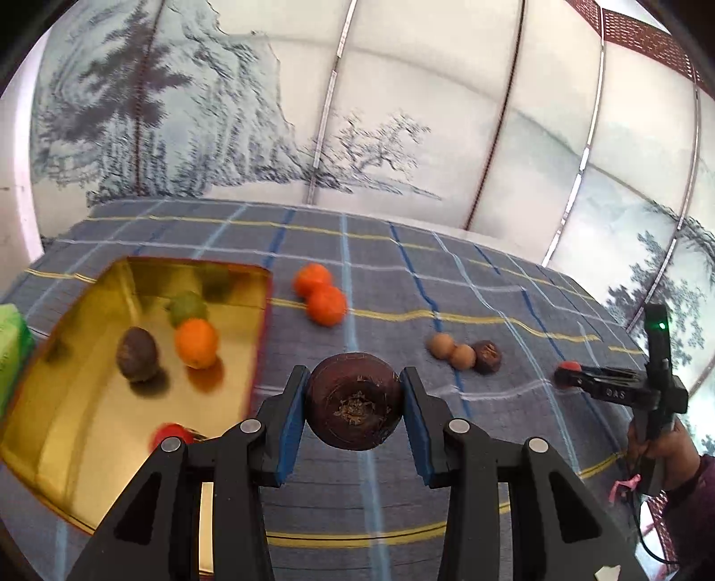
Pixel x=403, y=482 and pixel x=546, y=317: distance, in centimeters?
About 37.5 centimeters
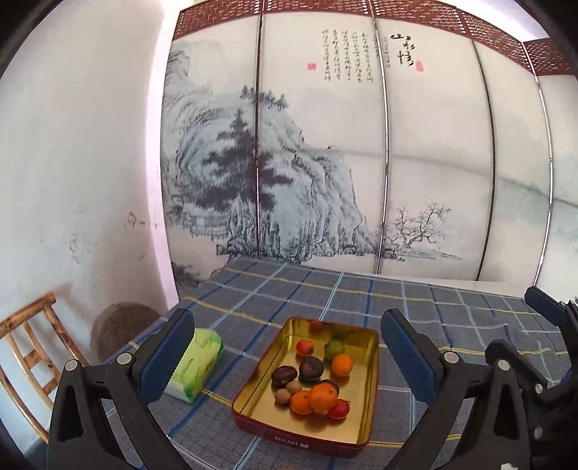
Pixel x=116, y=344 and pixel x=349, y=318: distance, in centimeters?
About 87.6 centimeters
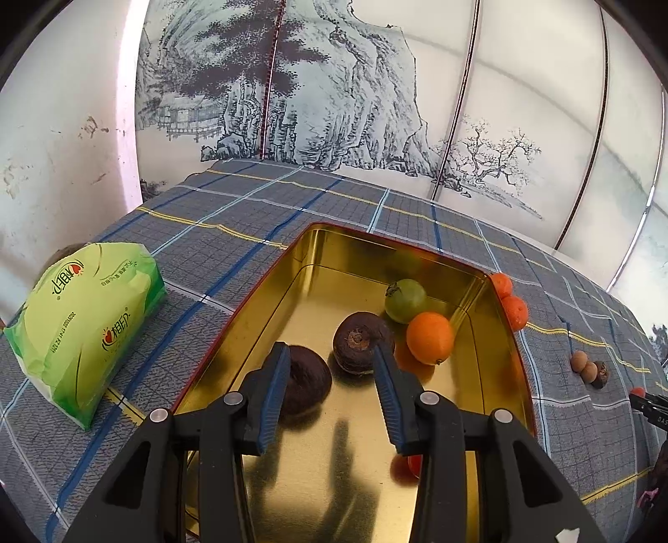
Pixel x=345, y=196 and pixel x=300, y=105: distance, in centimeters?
About 32.5 centimeters
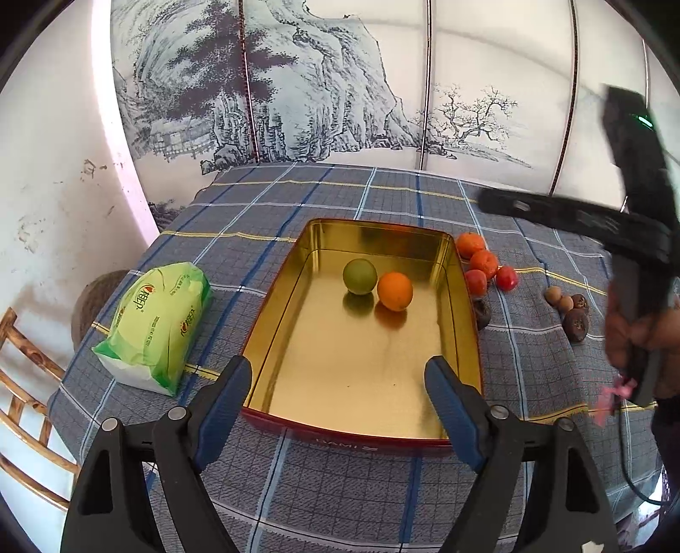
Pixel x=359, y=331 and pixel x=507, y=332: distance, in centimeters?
About 16.6 centimeters
